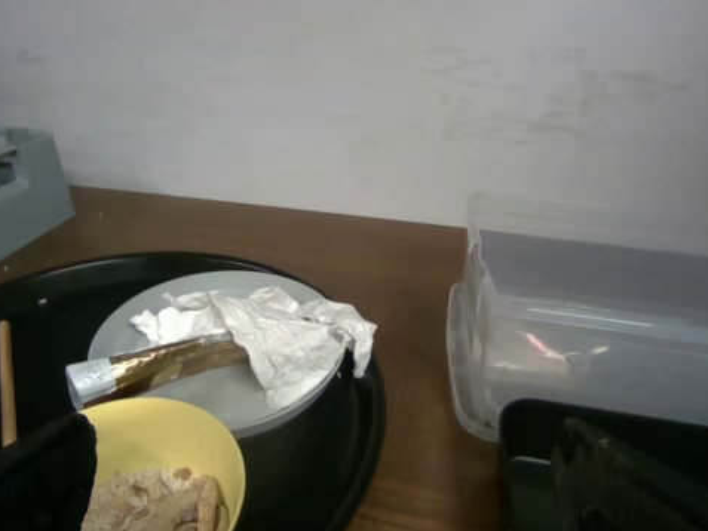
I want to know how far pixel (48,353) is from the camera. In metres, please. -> Pixel (48,353) sits about 0.353 metres away.
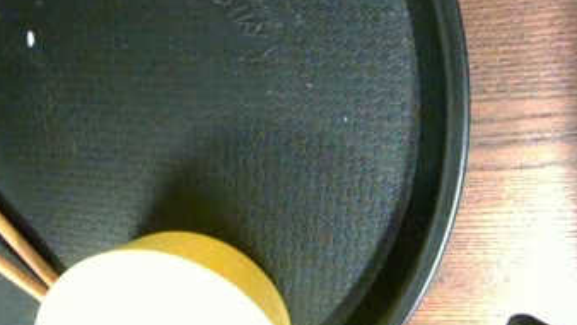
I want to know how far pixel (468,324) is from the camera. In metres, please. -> Pixel (468,324) sits about 0.257 metres away.
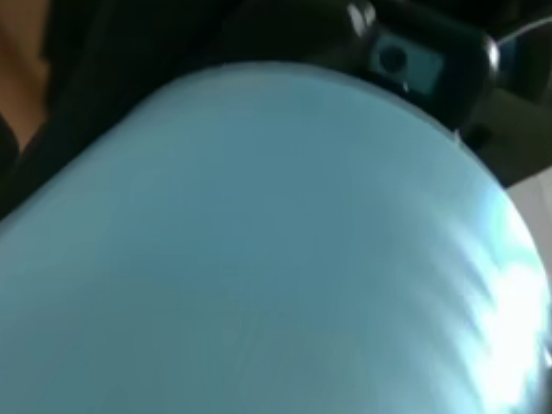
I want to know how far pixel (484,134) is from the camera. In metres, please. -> Pixel (484,134) sits about 0.228 metres away.
